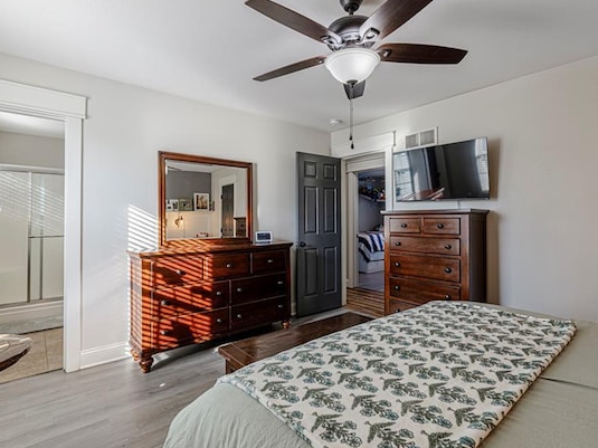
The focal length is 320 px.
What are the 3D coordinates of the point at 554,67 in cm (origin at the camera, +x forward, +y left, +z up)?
(261, -213, 130)

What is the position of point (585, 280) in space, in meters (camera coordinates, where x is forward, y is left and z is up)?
(2.47, -2.29, -0.45)

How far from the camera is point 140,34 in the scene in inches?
87.9

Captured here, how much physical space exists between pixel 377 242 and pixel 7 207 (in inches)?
242

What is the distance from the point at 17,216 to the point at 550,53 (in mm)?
5951

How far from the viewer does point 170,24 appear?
6.94 feet

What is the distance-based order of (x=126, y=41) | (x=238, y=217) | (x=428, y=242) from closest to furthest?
(x=126, y=41) → (x=428, y=242) → (x=238, y=217)

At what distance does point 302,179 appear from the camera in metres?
4.16

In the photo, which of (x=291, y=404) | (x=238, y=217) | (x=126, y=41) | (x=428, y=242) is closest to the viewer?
(x=291, y=404)

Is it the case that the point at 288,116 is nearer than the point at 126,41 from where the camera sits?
No

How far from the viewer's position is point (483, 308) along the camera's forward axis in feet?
5.79

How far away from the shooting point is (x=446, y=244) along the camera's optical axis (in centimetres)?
286

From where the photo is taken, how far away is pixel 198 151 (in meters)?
3.50

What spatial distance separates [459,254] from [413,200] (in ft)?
3.11

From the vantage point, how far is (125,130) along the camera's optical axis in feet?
10.0

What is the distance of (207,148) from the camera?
356cm

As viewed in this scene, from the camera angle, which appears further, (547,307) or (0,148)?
(0,148)

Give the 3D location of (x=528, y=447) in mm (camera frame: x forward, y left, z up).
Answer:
(681, -505, -492)

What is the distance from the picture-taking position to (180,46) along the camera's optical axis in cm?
238

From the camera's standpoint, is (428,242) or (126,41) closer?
(126,41)

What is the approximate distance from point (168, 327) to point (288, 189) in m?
2.20

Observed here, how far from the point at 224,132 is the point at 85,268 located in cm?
193

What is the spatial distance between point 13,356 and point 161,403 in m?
1.09
